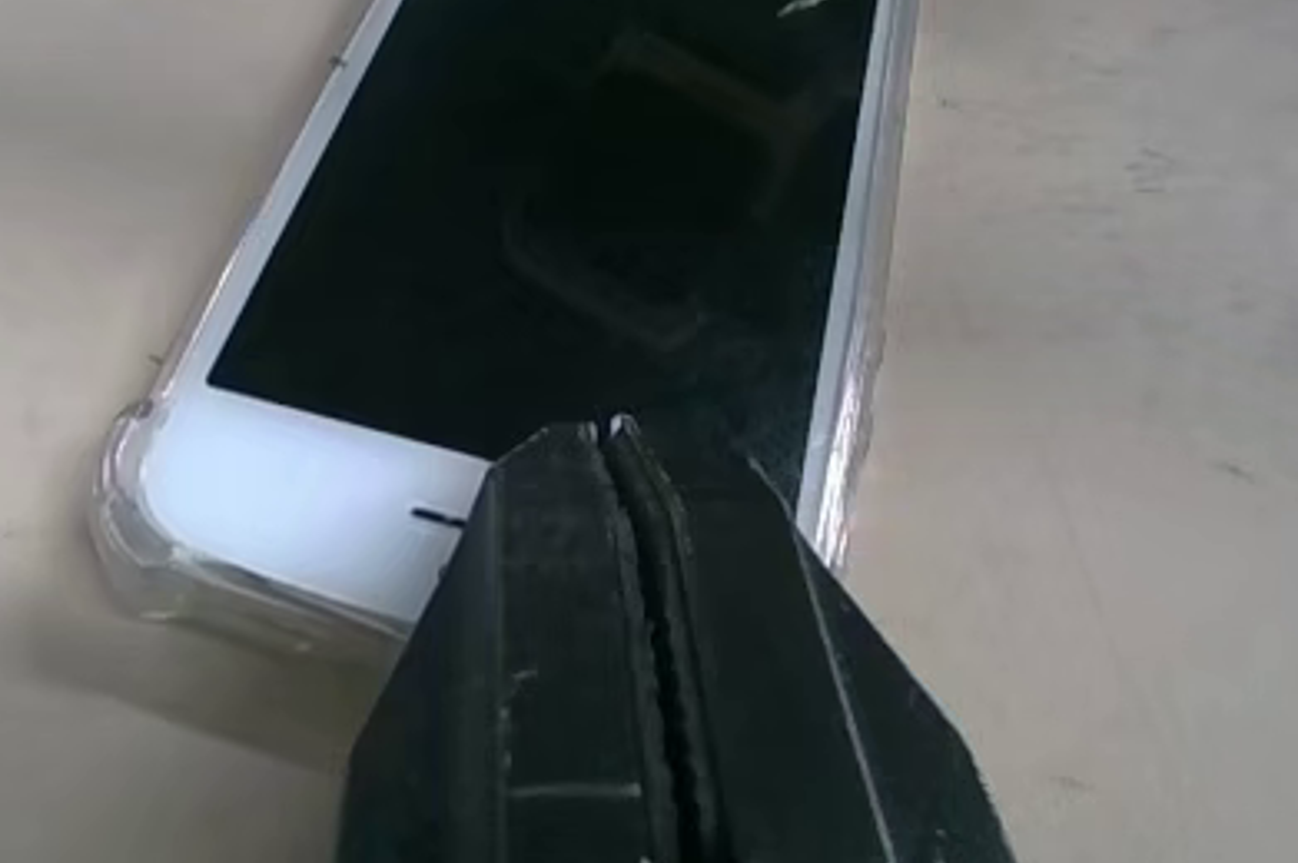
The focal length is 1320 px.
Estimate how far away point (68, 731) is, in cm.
9.7
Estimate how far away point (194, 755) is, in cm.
9.6
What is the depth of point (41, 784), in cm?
9.4
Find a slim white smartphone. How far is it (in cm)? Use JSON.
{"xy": [575, 187], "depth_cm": 12.2}
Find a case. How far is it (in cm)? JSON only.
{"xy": [164, 579], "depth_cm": 10.1}
